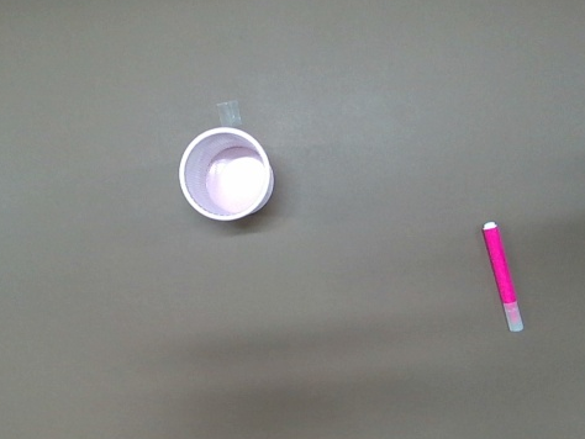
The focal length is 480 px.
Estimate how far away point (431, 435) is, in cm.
58.9
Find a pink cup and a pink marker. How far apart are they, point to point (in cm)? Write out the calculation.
Pink cup: pixel (227, 175), depth ≈ 55.6 cm
Pink marker: pixel (501, 276), depth ≈ 55.1 cm
Difference in the image plane ≈ 33.8 cm
Depth difference = 55.6 − 55.1 = 0.5 cm
Total distance = √(difference in the image plane² + depth difference²) = √(33.8² + 0.5²) = 33.8 cm
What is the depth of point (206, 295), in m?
0.583
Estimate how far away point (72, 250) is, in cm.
58.5
